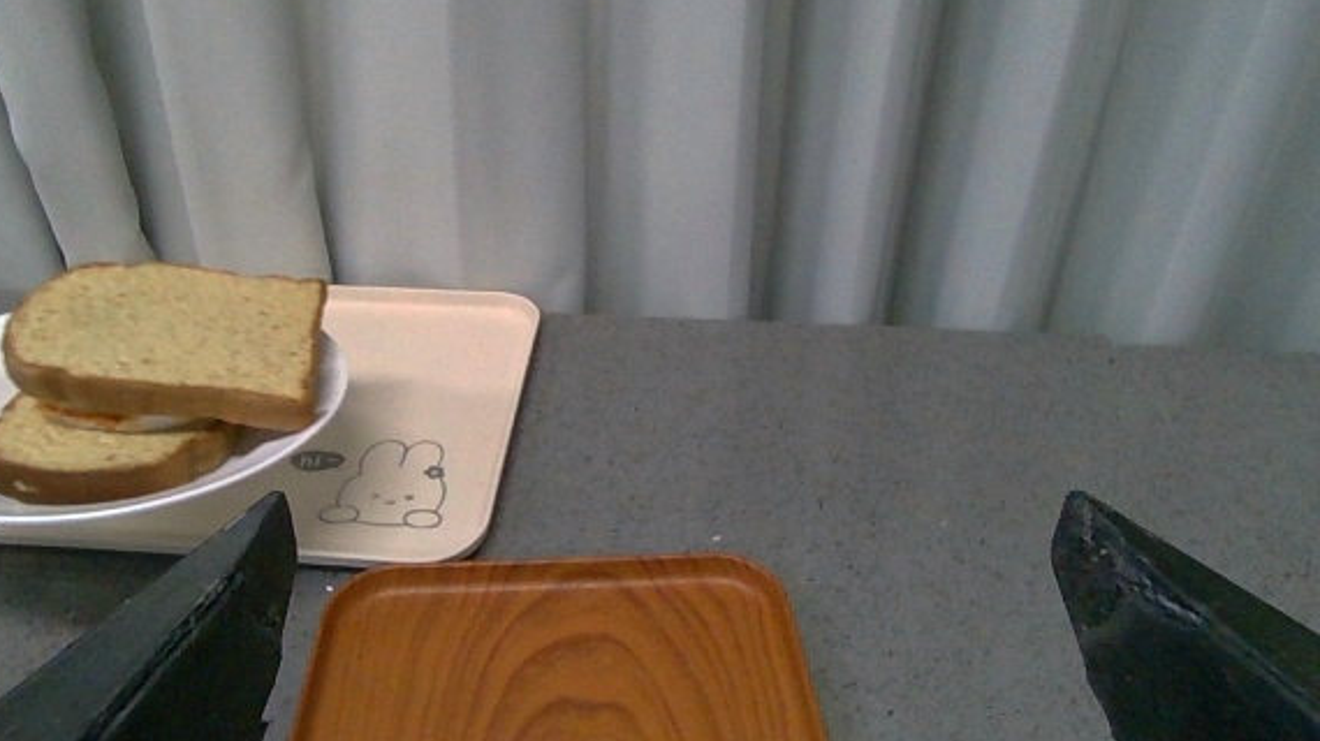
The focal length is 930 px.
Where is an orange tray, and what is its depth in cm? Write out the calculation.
Pixel: (587, 702)
Endpoints: (302, 703), (816, 703)
Span in the image = 816 − 302 = 514 px
Real span ≈ 22.1 cm
Depth = focal length × real span ÷ span in the image = 930 × 22.1 ÷ 514 = 40.0 cm
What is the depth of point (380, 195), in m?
0.658
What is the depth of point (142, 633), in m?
0.075
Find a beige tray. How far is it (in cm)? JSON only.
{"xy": [436, 360], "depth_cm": 63.5}
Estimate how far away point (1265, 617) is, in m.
0.078
